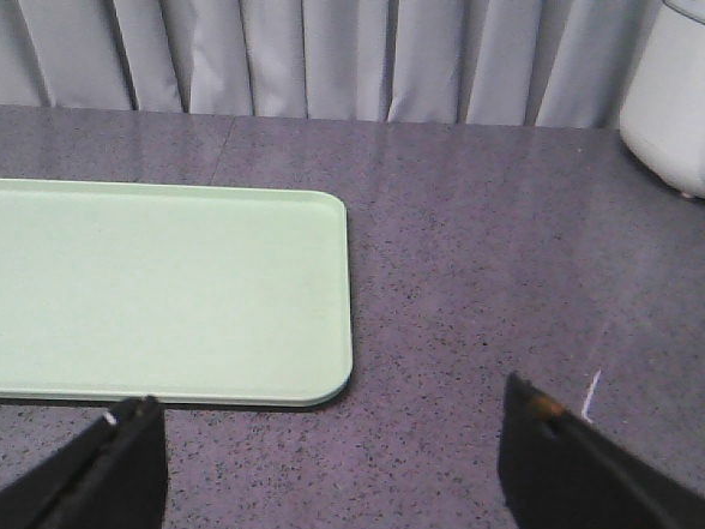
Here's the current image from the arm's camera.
1. Exercise: find the lateral displacement from the fingertips to the tray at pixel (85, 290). Use cm.
18.1 centimetres to the left
2. Advance the TCP 55 centimetres along its approach direction: would it remain short of the tray?
no
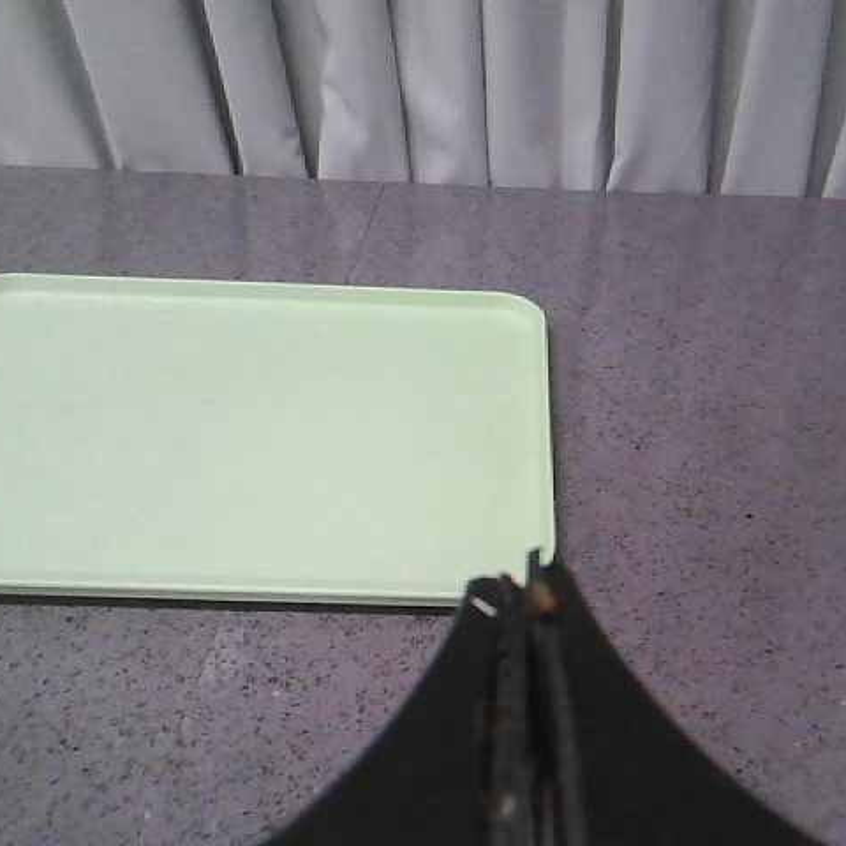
3. Exercise: find the lateral displacement from the fingertips to the tray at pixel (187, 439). Use cm.
17.0 centimetres to the left
4. Advance the TCP 20 centimetres along its approach direction: would it remain short of the tray?
yes
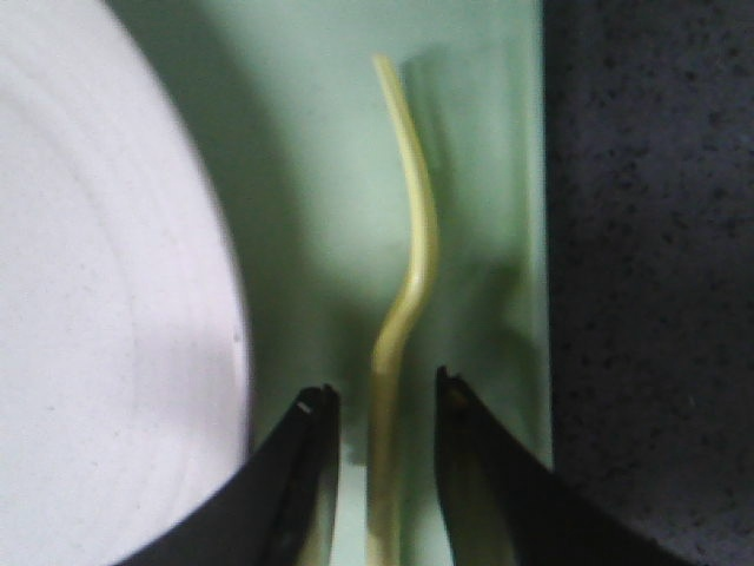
5. Exercise: find the lateral displacement from the fingertips to the cream-white plate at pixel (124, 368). Use cm.
6.4 centimetres to the left
6. Advance the TCP 1 centimetre along its approach direction: would it remain short of the cream-white plate?
yes
